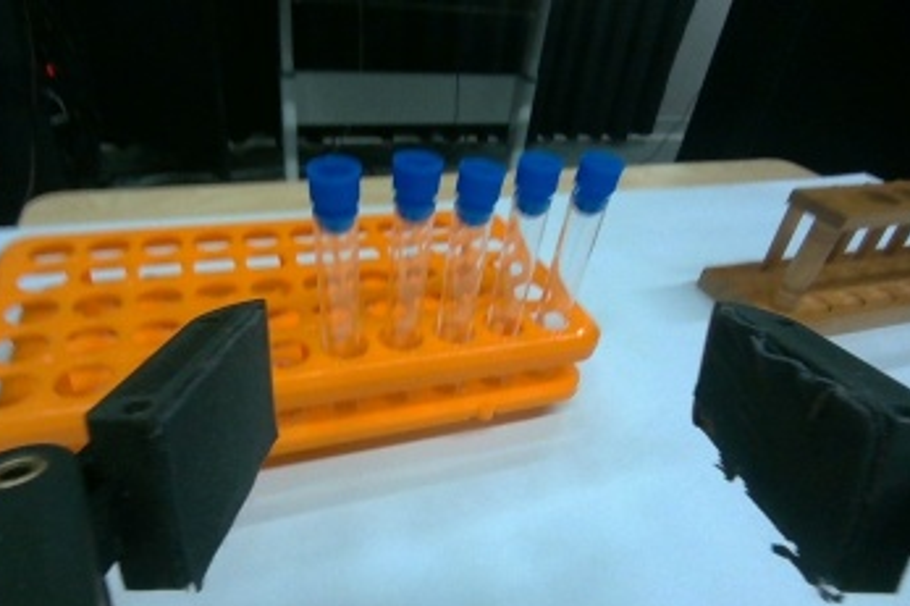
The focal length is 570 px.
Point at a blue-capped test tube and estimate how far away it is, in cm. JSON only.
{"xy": [334, 171], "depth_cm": 16.9}
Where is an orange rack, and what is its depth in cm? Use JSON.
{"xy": [90, 295], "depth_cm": 23.1}
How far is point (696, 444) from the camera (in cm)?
26.4
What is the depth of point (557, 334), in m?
0.242
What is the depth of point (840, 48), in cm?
115.0
